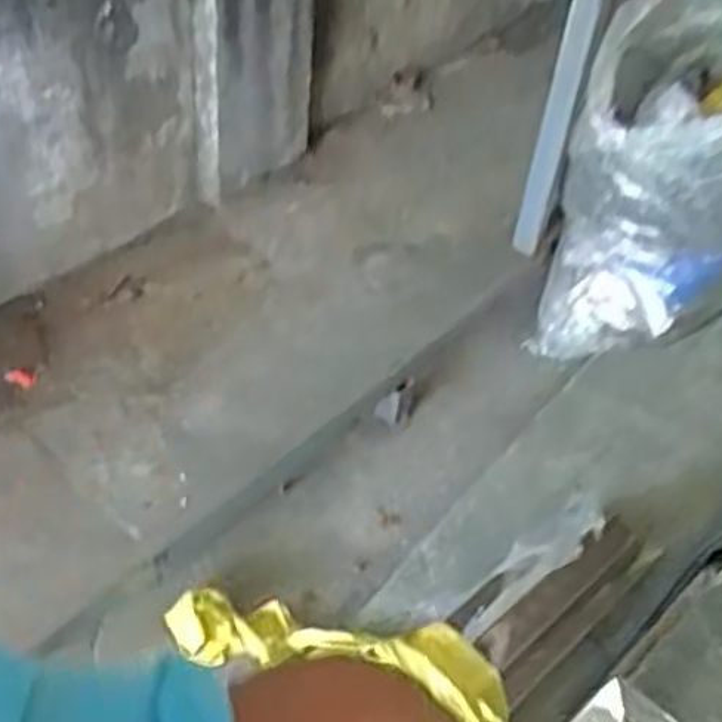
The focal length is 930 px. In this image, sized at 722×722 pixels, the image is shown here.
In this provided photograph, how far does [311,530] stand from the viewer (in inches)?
60.94

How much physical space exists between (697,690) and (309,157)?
1936mm

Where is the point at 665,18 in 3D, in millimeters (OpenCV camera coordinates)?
(486, -553, 1648)

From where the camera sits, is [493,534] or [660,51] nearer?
[493,534]

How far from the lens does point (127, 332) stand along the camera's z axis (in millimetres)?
1912

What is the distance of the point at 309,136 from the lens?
2.323 metres

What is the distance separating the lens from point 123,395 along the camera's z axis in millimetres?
1707

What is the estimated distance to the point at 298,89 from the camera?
2212 mm

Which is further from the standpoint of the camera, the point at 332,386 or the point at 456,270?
the point at 456,270

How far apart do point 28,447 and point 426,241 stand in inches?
35.16

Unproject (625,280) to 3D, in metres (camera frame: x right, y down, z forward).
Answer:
(0.459, -0.138, 1.744)

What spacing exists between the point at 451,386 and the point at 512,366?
195 mm

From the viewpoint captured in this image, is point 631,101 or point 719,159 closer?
point 719,159

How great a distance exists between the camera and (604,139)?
1.514 metres

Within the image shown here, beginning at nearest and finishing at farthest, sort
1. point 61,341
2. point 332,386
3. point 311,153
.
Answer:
1. point 332,386
2. point 61,341
3. point 311,153

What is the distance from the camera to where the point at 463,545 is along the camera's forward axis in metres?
1.470

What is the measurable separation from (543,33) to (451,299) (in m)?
1.056

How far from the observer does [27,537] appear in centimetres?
151.3

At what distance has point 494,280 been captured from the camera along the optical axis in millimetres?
1858

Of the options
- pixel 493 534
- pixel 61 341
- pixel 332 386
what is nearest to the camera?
pixel 493 534

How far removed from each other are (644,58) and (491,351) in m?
0.562

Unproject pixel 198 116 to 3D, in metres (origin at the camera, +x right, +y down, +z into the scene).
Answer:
(-0.353, -0.528, 2.037)

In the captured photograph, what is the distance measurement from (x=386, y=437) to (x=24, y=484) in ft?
2.083
